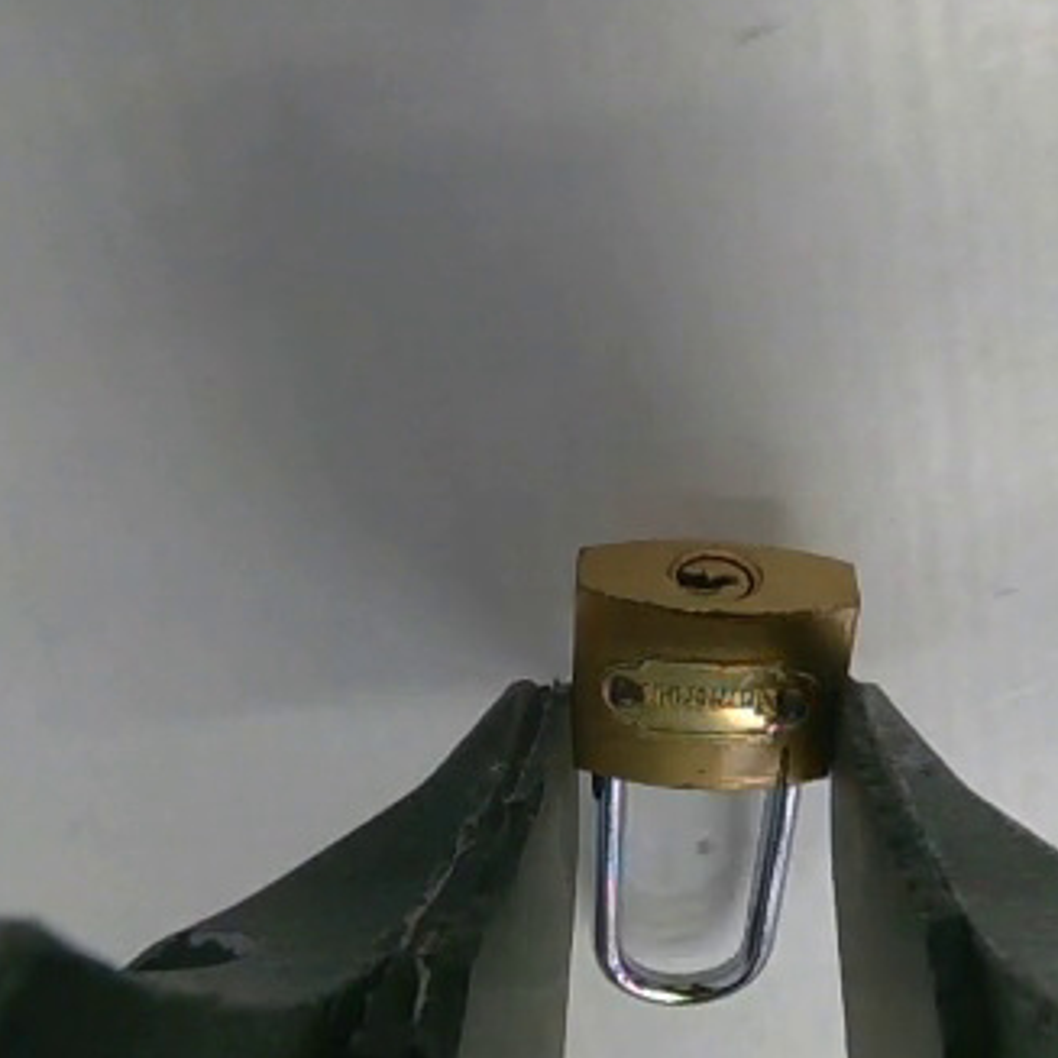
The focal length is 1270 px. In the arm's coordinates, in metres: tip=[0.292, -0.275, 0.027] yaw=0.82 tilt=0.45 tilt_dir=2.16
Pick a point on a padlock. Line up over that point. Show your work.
Padlock: pixel (713, 648)
Where the gripper would land: (710, 710)
Gap right in the image: about -0.002 m
Gap up in the image: about 0.016 m
Image right, in the arm's axes = (cos(yaw), sin(yaw)) = (cos(0.82), sin(0.82)) = (0.682, 0.731)
Image up, in the arm's axes = (-sin(yaw), cos(yaw)) = (-0.731, 0.682)
Move = gap right * image right + gap up * image up = -0.002 * (0.682, 0.731) + 0.016 * (-0.731, 0.682) = (-0.013, 0.009) m
New position = tip + move = (0.292, -0.275) + (-0.013, 0.009) = (0.279, -0.266) m
Length of the move = sqrt((-0.013)^2 + 0.009^2) = 0.016 m
Lined up before moving (within 0.02 m)? 0.016 < 0.02, so yes
